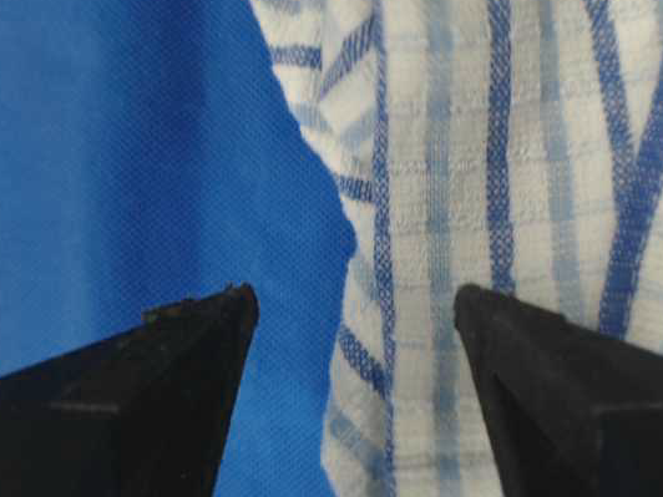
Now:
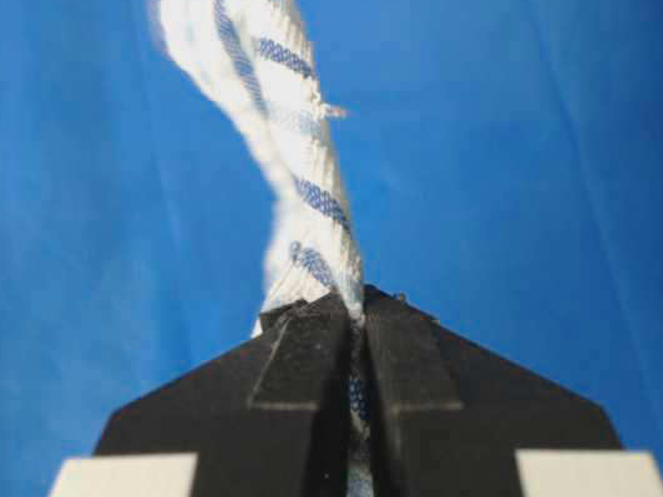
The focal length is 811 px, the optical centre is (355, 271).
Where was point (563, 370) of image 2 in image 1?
out of view
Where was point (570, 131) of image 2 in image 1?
out of view
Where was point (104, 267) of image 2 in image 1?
out of view
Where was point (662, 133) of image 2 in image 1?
out of view
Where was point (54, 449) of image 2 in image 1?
out of view
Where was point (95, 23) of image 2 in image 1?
out of view
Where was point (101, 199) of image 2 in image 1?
out of view
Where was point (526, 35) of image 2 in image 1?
out of view
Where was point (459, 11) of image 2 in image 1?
out of view
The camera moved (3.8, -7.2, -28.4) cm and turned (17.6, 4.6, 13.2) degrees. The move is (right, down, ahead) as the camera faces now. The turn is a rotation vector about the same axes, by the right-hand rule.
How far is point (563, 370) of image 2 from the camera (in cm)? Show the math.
In image 1: out of view, so can't triangulate
Estimated depth ≈ 50.6 cm
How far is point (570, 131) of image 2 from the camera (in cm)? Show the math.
In image 1: out of view, so can't triangulate
Estimated depth ≈ 54.5 cm
